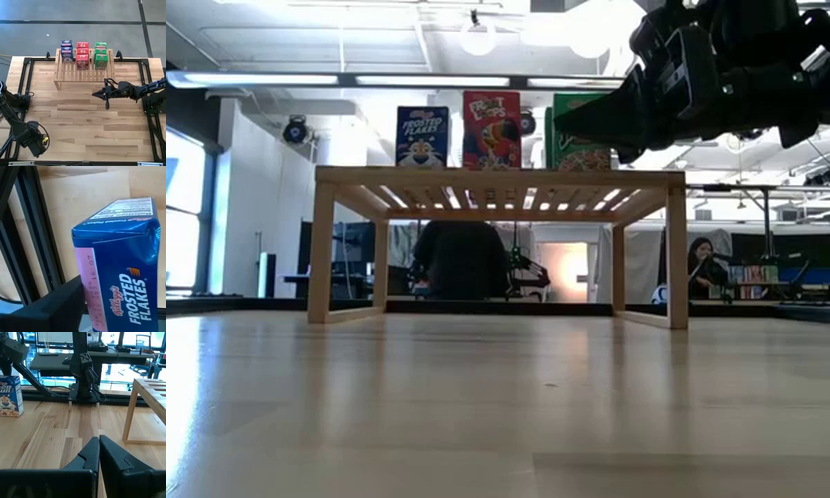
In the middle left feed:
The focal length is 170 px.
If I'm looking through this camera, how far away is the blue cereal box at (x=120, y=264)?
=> about 3.0 inches
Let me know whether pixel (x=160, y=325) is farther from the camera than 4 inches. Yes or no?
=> yes
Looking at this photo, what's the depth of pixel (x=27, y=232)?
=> about 9.3 inches
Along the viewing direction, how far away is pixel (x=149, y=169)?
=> about 6.4 inches
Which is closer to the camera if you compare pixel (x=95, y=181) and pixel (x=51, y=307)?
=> pixel (x=51, y=307)
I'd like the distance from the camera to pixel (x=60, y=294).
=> about 3.0 inches
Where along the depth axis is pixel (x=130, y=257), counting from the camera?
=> about 2.8 inches
